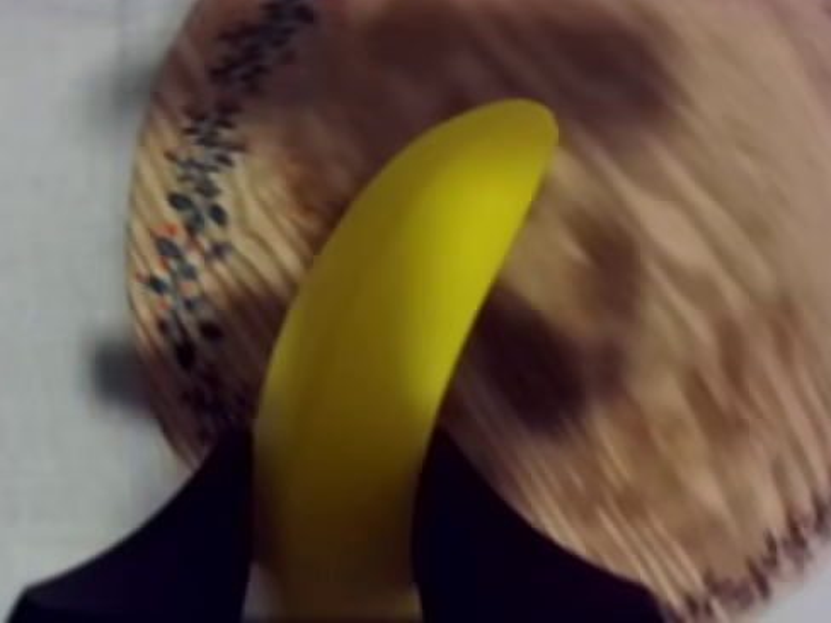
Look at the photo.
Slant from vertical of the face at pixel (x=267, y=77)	83 degrees
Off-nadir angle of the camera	10 degrees
